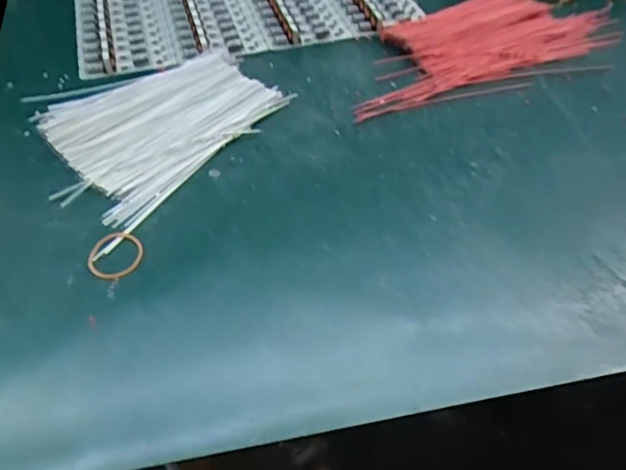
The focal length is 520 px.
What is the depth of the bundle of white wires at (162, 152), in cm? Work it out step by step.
Edge pixels: (75, 171), (296, 95)
True size: about 16.9 cm
Size in the image = sqrt((296 - 75)^2 + (171 - 95)^2) = 234 px
Depth = focal length * true size / size in the image = 520 * 16.9 / 234 = 37.6 cm
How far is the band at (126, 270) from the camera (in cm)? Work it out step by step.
Edge pixels: (88, 256), (143, 256)
True size: about 3.1 cm
Size in the image = 143 - 88 = 55 px
Depth = focal length * true size / size in the image = 520 * 3.1 / 55 = 29.3 cm
